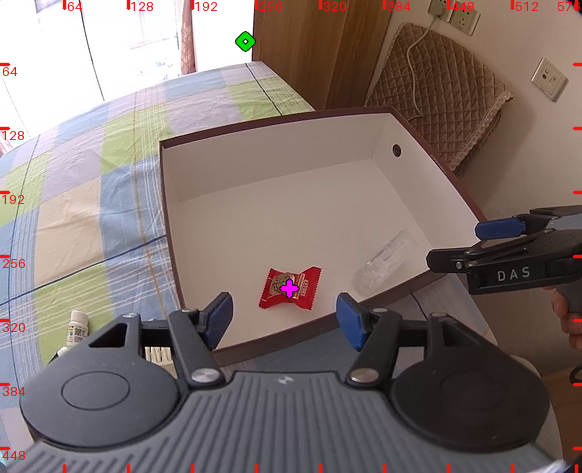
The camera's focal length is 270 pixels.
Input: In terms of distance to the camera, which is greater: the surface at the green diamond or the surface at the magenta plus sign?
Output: surface at the green diamond
